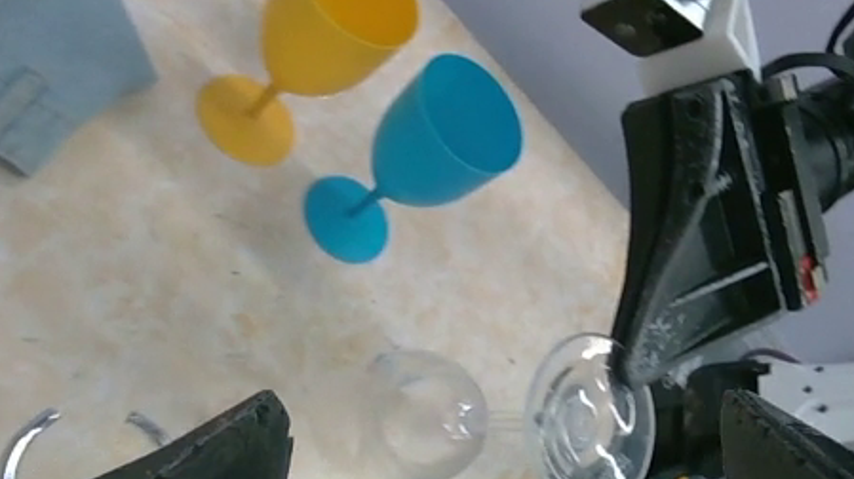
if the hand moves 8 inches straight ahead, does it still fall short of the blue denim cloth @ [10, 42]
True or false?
True
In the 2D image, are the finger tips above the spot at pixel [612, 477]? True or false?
True.
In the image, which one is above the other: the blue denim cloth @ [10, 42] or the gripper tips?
In the image, the blue denim cloth @ [10, 42] is above the gripper tips.
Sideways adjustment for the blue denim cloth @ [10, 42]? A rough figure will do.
Maybe 29 centimeters left.
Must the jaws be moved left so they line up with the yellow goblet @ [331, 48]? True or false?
True
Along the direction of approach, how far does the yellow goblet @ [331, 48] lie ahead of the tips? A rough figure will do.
Still 31 centimeters.
